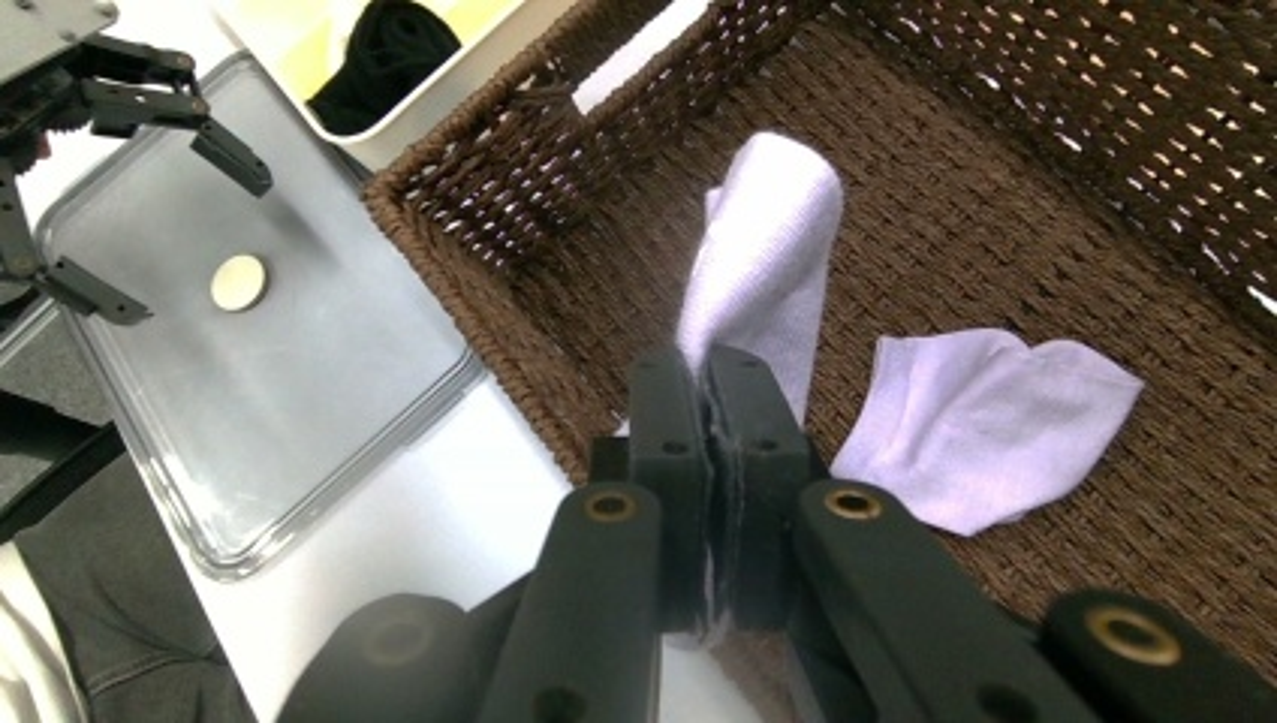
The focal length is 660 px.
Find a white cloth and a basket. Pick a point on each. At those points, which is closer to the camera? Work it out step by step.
White cloth: pixel (992, 420), depth: about 26.7 cm
Basket: pixel (1043, 140), depth: about 31.5 cm
Comparison: 26.7 < 31.5
Closer to the camera: white cloth
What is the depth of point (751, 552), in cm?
8.0
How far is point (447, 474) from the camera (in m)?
0.335
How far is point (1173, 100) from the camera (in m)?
0.251
